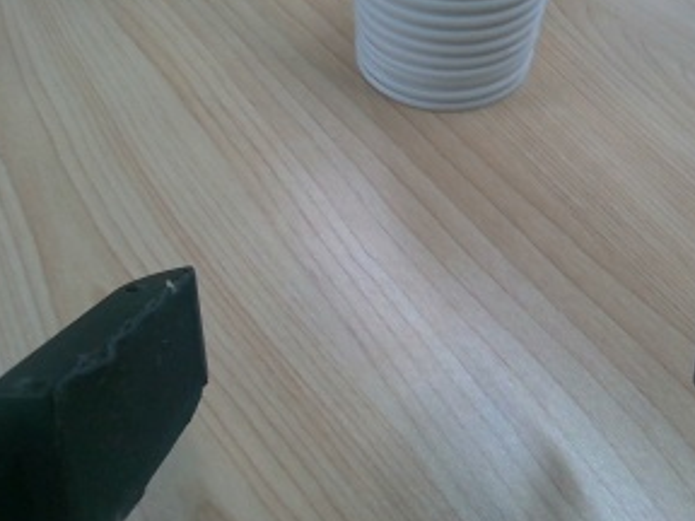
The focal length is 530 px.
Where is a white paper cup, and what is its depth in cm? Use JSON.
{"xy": [447, 18], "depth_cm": 16.9}
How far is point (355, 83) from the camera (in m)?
0.212
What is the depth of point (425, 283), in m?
0.163
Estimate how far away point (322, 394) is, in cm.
14.4
